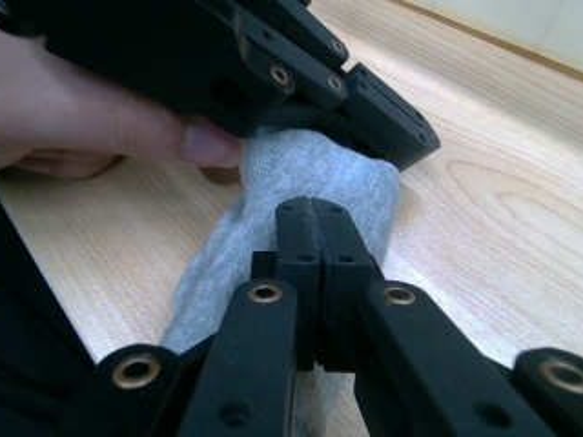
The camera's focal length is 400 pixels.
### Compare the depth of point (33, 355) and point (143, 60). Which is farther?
Point (33, 355).

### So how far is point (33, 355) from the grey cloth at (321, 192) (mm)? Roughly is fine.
Roughly 186 millimeters.

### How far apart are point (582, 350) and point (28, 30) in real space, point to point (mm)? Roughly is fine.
Roughly 159 millimeters.

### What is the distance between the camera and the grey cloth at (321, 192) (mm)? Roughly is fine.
Roughly 97 millimeters.

